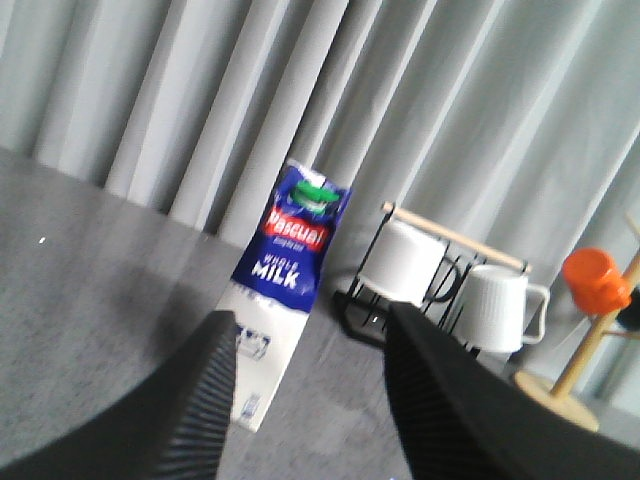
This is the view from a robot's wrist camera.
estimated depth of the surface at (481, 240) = 34.0 in
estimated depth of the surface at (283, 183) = 15.1 in
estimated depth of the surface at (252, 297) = 14.6 in
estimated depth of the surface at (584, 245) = 33.5 in
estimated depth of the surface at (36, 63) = 29.5 in
